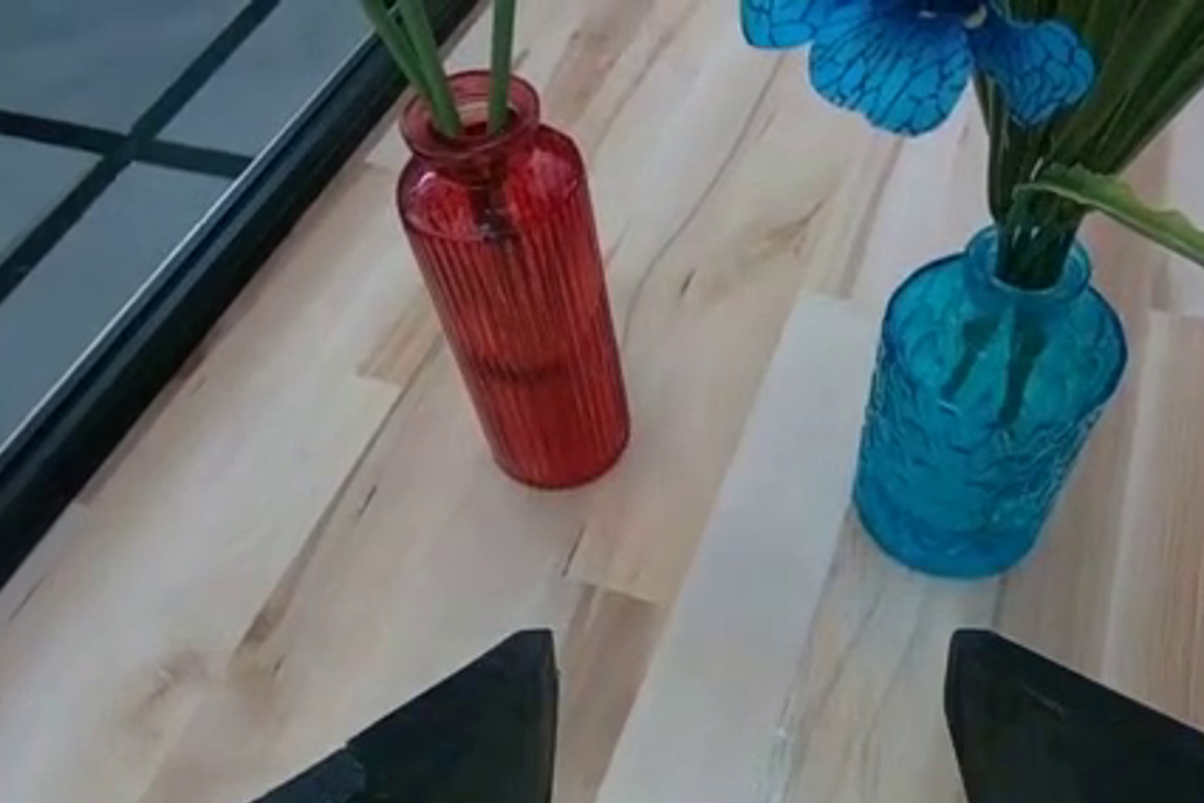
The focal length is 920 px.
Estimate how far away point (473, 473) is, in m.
0.333
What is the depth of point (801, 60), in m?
0.450
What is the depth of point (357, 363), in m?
0.366
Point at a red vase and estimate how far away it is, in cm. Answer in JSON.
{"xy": [493, 193], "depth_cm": 23.8}
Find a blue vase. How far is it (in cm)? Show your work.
Pixel: (1001, 354)
Edge pixels: (875, 384), (1091, 425)
Size in pixels = √((1091 − 875)² + (425 − 384)²) = 220 px
Actual size ≈ 5.7 cm
Depth = focal length × actual size / size in pixels = 920 × 5.7 / 220 = 23.8 cm
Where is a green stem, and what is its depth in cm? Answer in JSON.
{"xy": [1069, 182], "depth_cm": 17.2}
